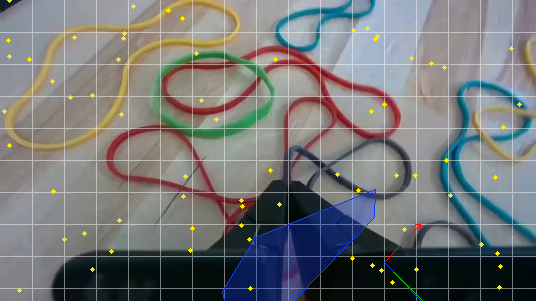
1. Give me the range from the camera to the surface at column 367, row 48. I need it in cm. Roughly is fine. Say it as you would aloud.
Eighteen centimetres
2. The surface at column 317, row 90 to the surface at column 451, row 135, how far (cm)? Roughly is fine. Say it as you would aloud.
Eight centimetres
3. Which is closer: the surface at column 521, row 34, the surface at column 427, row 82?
The surface at column 427, row 82
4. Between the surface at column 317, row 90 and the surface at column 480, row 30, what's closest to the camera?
The surface at column 317, row 90
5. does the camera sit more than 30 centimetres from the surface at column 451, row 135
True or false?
False
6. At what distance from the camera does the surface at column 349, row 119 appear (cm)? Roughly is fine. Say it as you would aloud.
Fifteen centimetres
